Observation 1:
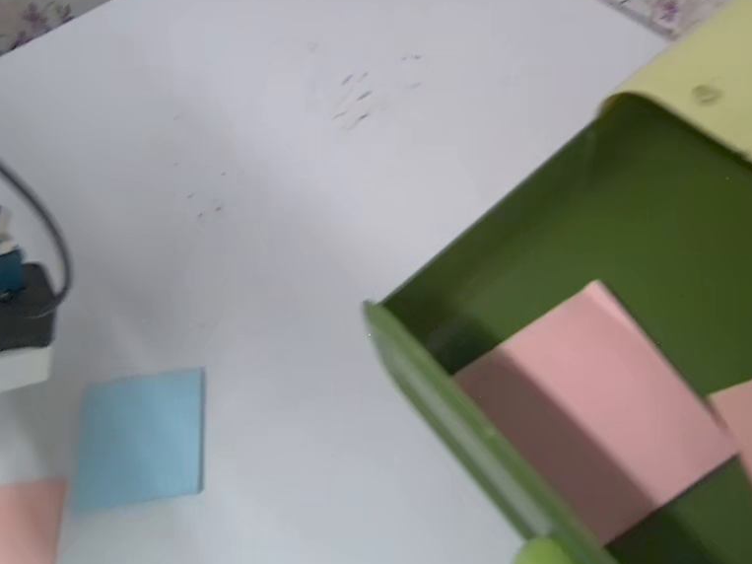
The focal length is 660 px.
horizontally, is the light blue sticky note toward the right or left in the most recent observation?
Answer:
left
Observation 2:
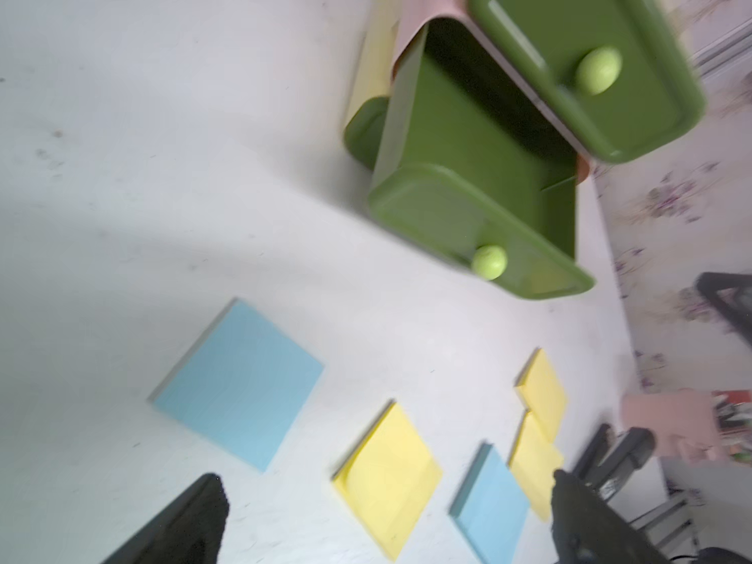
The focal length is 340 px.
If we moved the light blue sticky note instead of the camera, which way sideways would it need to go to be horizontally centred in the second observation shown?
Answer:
right
